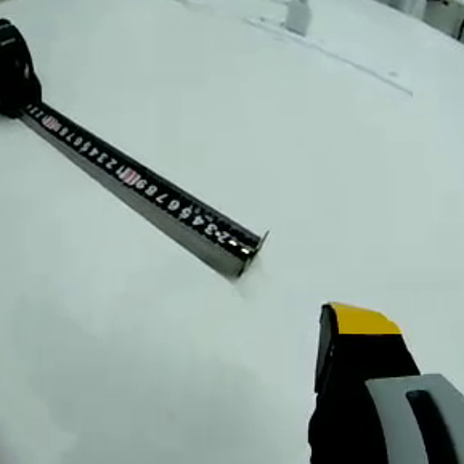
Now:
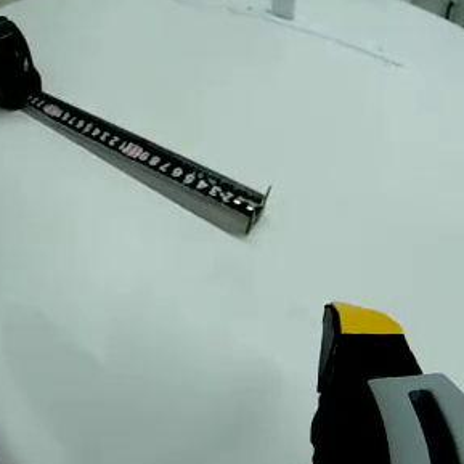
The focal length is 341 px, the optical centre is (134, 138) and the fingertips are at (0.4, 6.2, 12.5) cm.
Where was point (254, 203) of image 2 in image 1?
[250, 246]
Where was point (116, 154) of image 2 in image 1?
[112, 179]
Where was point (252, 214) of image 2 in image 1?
[247, 258]
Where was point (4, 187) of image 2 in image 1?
out of view
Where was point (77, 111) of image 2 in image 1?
[76, 127]
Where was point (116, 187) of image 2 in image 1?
[110, 211]
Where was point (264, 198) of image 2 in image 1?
[260, 241]
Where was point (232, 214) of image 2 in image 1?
[225, 256]
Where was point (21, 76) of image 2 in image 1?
[21, 84]
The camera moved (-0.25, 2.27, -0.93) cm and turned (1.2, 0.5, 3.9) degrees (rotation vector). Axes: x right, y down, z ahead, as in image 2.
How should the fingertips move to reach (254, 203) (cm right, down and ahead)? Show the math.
In image 1: (250, 246)
Lens distortion: too large to triangulate
Depth by eye ≈ 19.5 cm
Right of the camera ≈ 7.3 cm
Down from the camera ≈ 3.9 cm
From the fingertips = (right, down, depth) - fingertips = (7.3, 3.9, 19.5) - (0.4, 6.2, 12.5) = (6.9, -2.3, 7.0) cm
Between the fingers? no
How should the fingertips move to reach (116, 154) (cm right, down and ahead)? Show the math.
In image 1: (112, 179)
Lens distortion: small
With the camera's turn undone = (112, 179) rotated by (-1.2, -0.5, -3.9) degrees = (112, 188)
Parallax in y = 188 - 154 = 34 px
Pixels from centre = 188 - 138 = 50 px
Depth = (focal length · move down - pixels from centre · move ahead) / parallax = (341 · 2.27 - 50 · (-0.93)) / 34 = (774.07 - (-46.5)) / 34 = 820.57 / 34 = 24.1 cm
Right of the camera = (x - centre x) · depth / focal length = (116 - 134) · 24.1 / 341 = -1.3 cm
Down from the camera = (y - centre y) · depth / focal length = (154 - 138) · 24.1 / 341 = 1.1 cm
From the fingertips = (right, down, depth) - fingertips = (-1.3, 1.1, 24.1) - (0.4, 6.2, 12.5) = (-1.7, -5.1, 11.6) cm
Between the fingers? no
